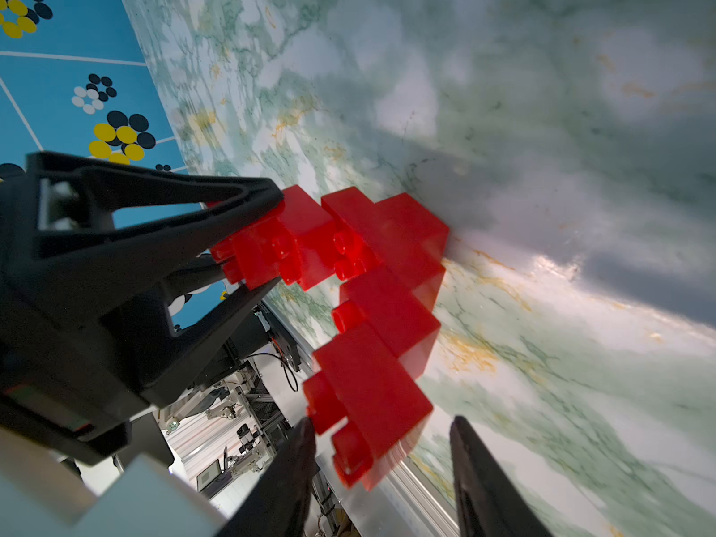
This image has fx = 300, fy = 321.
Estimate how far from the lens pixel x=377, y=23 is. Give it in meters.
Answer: Approx. 0.118 m
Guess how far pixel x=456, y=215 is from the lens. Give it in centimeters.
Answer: Approx. 12.5 cm
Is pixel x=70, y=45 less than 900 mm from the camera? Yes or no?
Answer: Yes
